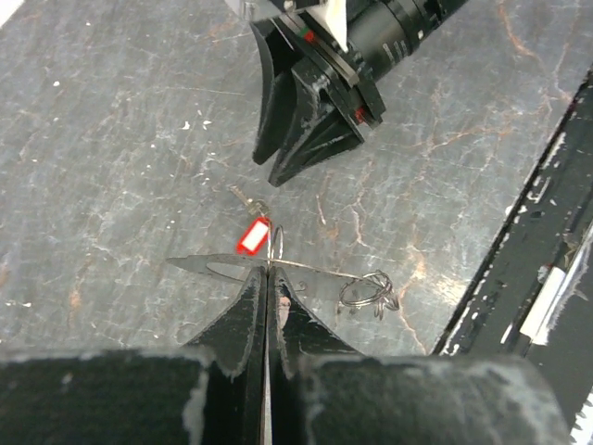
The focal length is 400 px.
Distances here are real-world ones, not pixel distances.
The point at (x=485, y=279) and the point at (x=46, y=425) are 40.6 cm apart.
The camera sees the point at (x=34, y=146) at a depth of 47.9 cm.
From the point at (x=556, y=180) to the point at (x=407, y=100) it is 16.7 cm.
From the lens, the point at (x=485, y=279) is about 38.3 cm away.
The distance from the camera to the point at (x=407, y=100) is 44.6 cm.
